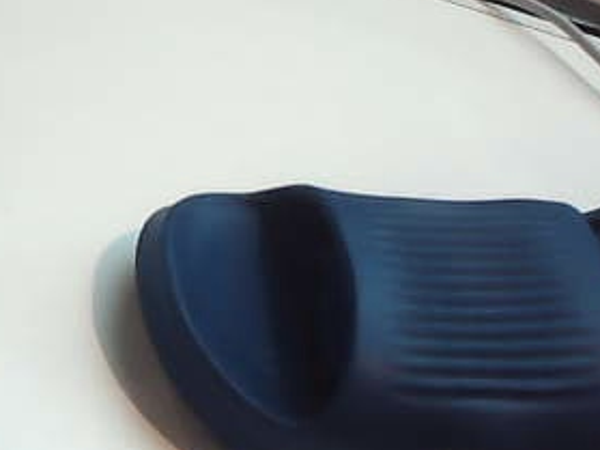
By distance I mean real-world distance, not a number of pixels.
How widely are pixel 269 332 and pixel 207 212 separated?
1.86 inches

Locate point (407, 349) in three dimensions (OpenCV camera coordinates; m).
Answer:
(0.030, 0.035, 0.280)

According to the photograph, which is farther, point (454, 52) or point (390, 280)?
point (454, 52)

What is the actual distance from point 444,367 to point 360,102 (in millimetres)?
217

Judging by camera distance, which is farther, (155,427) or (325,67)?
(325,67)

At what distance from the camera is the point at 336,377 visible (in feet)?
0.910

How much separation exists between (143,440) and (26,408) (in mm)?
35

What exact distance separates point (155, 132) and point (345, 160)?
0.297ft

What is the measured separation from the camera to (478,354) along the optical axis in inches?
11.25

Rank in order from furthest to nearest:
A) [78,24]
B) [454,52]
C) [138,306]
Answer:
[454,52] → [78,24] → [138,306]

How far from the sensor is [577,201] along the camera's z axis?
49.7 cm

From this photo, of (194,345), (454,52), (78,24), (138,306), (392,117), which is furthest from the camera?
(454,52)

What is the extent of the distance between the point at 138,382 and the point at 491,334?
0.107 m

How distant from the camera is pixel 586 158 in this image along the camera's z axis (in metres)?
0.534

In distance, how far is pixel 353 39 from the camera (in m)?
0.516

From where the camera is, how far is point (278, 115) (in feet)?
1.427

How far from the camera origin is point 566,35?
0.645m

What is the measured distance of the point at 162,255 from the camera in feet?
0.971

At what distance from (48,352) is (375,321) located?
0.098 meters

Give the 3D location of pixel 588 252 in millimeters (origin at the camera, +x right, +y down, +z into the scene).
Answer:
(91, 9, 318)

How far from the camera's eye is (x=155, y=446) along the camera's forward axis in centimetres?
28.4

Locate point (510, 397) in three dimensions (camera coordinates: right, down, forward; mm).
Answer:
(59, 48, 280)

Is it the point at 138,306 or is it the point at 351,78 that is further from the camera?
the point at 351,78
